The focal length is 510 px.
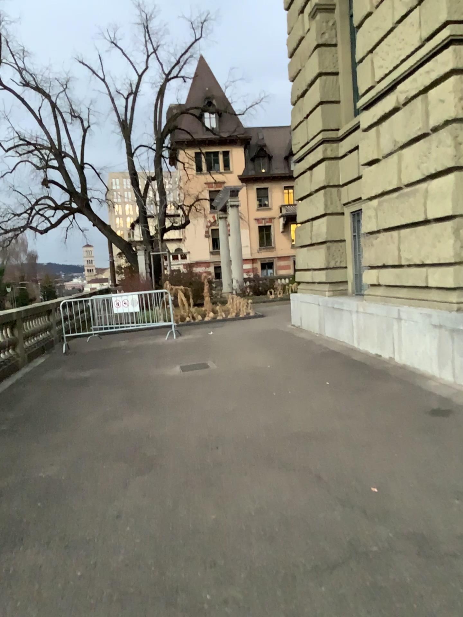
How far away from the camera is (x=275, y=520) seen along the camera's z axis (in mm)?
2852

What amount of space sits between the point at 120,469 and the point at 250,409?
1560 millimetres

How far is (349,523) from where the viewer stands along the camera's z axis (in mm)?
2752

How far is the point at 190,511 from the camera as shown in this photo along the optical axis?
3.07 meters

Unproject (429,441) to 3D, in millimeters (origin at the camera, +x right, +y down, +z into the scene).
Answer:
(1478, 1037, 3797)

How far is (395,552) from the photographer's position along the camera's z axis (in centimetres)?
246

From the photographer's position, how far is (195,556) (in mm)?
2584

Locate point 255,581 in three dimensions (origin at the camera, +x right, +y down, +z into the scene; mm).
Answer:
(115, 1279, 2338)

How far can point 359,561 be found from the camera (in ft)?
7.89

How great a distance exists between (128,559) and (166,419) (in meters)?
2.29

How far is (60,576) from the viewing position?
8.38 ft

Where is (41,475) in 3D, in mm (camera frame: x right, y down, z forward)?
(-1433, 1310, 3861)

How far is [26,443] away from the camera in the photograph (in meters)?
4.59

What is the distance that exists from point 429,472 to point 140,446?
2.27m

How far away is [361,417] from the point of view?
4477 mm
